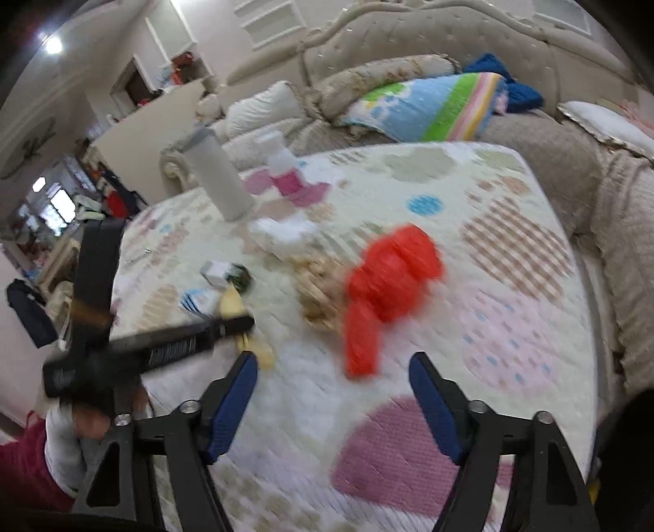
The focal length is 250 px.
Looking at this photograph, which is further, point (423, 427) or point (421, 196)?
point (421, 196)

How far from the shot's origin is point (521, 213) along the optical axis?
21.8 cm

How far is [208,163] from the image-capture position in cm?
31.8

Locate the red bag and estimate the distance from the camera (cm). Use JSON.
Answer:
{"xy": [388, 287], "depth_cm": 17.5}

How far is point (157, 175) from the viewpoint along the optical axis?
4.488ft

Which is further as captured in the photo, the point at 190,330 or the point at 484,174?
the point at 484,174

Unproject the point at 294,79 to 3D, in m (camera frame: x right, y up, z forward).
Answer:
(-0.226, 1.388, 1.211)

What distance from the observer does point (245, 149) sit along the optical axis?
1148 millimetres

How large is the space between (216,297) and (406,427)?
0.701 feet

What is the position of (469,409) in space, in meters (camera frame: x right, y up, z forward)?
(0.048, -0.040, 0.069)

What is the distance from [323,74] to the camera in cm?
109.7

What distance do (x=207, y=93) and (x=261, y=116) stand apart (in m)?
0.74

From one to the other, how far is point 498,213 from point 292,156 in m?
0.30

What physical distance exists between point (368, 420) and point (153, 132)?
209.7 cm

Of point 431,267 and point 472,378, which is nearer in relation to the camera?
point 472,378

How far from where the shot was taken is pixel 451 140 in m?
0.66

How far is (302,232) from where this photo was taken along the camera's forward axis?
26.5cm

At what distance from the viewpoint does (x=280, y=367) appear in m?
0.21
